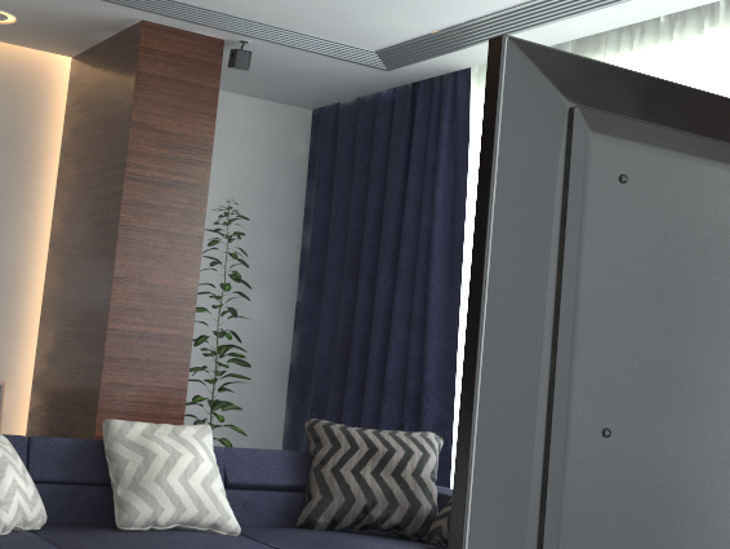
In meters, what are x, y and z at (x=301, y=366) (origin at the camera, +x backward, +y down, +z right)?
(-6.97, 0.56, -0.39)

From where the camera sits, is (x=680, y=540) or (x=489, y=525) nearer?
(x=489, y=525)

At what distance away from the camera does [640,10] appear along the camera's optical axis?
4788mm

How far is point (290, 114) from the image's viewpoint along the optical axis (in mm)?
7117

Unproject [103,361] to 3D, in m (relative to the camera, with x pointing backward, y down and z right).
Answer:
(-5.33, 0.41, -1.24)

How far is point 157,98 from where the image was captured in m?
5.49

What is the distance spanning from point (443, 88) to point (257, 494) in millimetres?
2515

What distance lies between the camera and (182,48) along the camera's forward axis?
5.57 m

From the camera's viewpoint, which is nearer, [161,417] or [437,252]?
[161,417]

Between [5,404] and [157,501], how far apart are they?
2.44 m

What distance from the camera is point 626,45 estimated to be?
515cm

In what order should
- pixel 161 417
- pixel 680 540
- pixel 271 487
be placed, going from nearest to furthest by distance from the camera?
1. pixel 680 540
2. pixel 271 487
3. pixel 161 417

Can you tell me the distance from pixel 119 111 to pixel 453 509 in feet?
16.1

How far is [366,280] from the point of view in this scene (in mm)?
6457

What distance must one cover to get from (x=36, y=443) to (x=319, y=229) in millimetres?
3072

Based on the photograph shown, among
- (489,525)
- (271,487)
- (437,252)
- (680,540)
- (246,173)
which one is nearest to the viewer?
(489,525)

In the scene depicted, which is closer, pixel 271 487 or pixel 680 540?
pixel 680 540

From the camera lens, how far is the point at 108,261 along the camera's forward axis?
5423 mm

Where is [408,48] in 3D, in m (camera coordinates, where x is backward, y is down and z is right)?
(-5.61, -1.11, 0.21)

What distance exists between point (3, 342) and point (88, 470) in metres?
2.19

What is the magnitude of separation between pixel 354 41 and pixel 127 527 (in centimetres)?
267

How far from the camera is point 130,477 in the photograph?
4.15 m

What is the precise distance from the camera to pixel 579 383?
3.15 ft
